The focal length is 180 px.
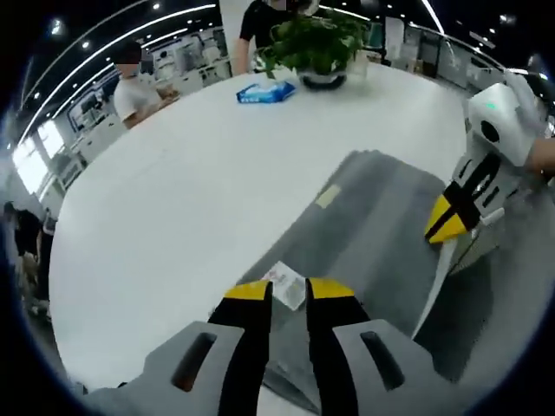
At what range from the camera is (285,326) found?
0.14 meters

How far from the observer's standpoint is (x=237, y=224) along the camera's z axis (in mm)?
232

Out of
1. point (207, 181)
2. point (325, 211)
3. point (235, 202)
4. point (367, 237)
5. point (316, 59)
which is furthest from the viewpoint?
point (316, 59)

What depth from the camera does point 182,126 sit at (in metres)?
0.48

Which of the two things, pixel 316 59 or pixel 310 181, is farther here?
pixel 316 59

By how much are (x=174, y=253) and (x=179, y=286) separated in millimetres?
49

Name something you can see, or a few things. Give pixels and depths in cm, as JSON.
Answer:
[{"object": "white table", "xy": [173, 191], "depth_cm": 29.1}, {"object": "blue pack", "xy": [264, 91], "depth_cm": 48.3}, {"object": "white label", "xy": [286, 284], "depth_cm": 17.0}, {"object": "grey towel", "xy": [373, 217], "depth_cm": 20.1}, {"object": "small beige tag", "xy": [328, 196], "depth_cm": 22.9}, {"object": "potted plant", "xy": [316, 48], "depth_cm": 39.4}]

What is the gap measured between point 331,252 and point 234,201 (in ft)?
0.50

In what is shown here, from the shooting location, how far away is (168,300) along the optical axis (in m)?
0.17

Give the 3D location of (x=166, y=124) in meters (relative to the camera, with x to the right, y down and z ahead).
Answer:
(-0.446, -0.292, 0.542)

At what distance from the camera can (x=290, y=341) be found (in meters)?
0.13

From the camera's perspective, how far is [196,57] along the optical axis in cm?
206.4

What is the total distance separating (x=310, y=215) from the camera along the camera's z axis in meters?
0.21

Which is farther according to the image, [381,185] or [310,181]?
[310,181]

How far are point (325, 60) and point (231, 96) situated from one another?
378 mm

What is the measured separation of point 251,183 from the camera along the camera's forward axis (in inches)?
11.00

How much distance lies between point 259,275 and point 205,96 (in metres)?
0.82

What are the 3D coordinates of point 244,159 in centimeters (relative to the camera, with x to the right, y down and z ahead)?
(-7.3, -7.8, 32.2)
